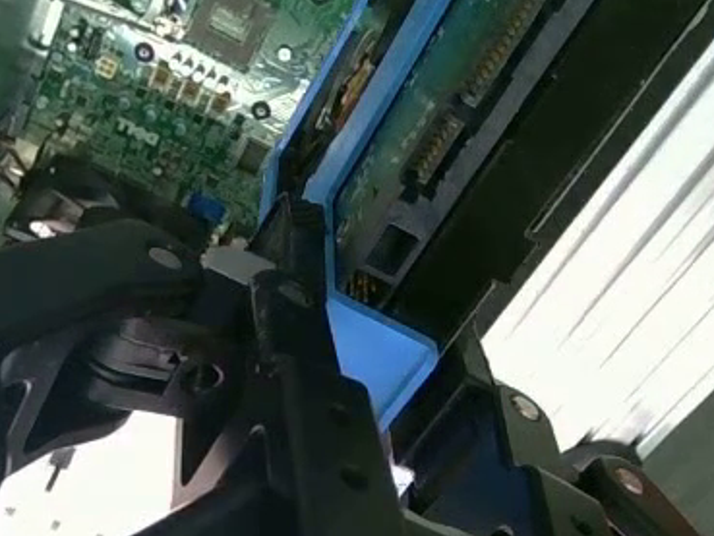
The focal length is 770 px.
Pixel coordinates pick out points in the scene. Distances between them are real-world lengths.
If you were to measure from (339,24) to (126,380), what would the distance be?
1.232 ft

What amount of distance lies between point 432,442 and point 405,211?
3.9 centimetres

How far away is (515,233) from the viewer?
0.128 metres

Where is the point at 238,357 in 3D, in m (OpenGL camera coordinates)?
(-0.017, -0.013, -0.109)

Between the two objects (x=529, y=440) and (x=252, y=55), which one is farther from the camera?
(x=252, y=55)

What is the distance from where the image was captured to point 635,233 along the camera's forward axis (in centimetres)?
54.5

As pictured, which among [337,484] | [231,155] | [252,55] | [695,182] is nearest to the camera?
[337,484]

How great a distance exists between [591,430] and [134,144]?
42.1 cm

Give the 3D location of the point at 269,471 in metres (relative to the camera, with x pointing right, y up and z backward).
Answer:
(-0.009, -0.022, -0.082)

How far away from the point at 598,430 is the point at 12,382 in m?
0.607

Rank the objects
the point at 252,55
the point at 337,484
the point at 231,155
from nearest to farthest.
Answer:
the point at 337,484 → the point at 252,55 → the point at 231,155

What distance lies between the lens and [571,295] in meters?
0.567

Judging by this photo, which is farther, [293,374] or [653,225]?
[653,225]

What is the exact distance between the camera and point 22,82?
0.448 meters

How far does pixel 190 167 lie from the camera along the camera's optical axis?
48.0 centimetres

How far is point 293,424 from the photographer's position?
0.272 feet

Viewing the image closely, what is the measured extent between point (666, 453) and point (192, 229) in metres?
1.530

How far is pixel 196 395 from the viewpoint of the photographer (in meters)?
0.107

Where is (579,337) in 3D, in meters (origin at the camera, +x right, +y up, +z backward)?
(0.167, -0.053, -0.586)

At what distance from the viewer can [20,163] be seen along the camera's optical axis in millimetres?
439

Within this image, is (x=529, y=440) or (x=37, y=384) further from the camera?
(x=529, y=440)

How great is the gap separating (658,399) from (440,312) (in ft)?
1.784

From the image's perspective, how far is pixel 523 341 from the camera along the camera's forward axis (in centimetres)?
58.4
